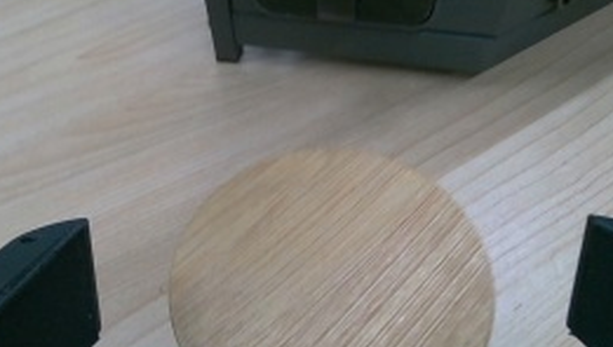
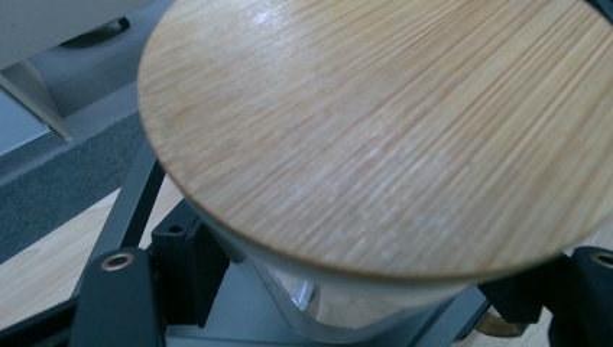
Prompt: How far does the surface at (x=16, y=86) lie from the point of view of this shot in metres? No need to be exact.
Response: 1.15

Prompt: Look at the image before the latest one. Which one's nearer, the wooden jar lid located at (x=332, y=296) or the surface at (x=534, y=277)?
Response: wooden jar lid located at (x=332, y=296)

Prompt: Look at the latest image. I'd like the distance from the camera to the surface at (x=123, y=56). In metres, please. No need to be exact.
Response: 1.66

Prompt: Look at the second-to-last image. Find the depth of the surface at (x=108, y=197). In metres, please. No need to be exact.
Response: 0.21

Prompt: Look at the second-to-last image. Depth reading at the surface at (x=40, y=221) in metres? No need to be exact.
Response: 0.21

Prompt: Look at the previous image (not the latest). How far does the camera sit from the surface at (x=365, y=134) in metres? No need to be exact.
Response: 0.24

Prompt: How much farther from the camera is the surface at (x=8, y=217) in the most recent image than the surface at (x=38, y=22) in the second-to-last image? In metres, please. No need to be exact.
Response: 0.82

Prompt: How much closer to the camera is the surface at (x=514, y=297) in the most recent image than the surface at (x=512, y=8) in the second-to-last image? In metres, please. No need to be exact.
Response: 0.15

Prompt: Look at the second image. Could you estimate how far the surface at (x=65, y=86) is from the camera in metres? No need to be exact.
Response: 1.55

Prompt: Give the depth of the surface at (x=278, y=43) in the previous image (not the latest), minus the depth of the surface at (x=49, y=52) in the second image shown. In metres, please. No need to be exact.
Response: -1.49

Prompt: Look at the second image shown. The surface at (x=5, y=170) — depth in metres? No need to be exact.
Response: 1.25

